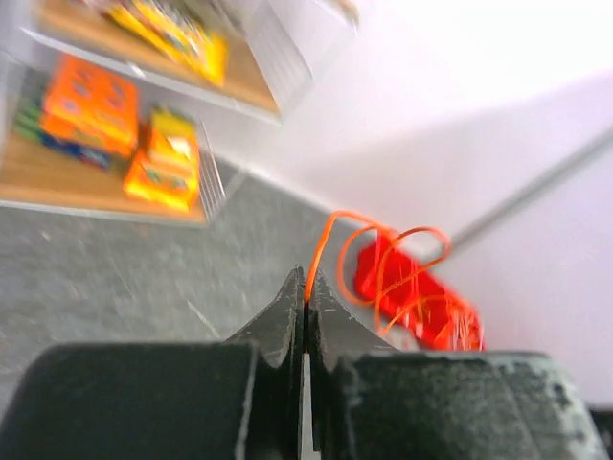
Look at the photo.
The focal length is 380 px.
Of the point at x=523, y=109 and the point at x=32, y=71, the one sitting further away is the point at x=523, y=109.
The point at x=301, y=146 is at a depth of 84.9 cm.
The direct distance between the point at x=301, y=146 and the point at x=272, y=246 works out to 24.9 cm.
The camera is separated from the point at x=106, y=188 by 56.8 cm.
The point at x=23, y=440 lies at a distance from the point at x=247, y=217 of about 73.9 cm.
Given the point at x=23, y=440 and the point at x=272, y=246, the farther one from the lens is the point at x=272, y=246.
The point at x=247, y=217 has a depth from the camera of 75.9 cm.
